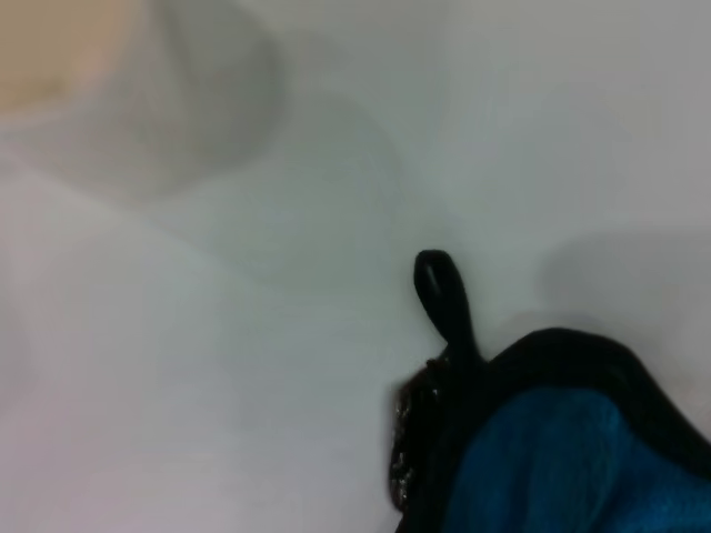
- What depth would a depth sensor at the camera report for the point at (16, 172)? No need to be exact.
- About 24 centimeters from the camera.
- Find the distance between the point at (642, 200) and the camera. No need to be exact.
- 24 centimeters.
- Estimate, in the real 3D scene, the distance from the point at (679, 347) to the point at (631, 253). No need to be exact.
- Just about 3 centimeters.
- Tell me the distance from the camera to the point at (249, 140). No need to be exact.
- The point at (249, 140) sits about 24 centimeters away.
